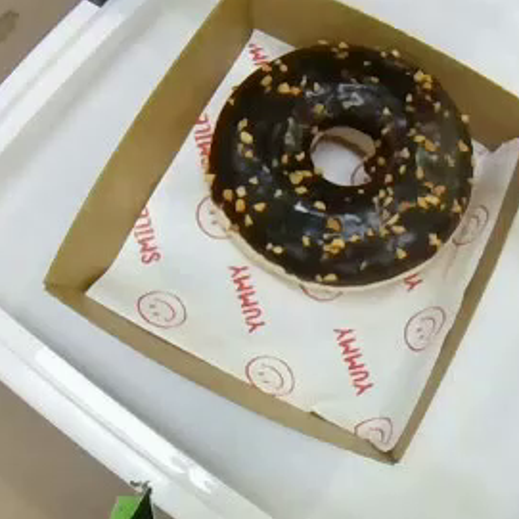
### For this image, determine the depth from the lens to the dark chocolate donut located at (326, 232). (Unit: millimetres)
219

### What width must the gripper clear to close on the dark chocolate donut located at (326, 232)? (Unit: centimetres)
8.9

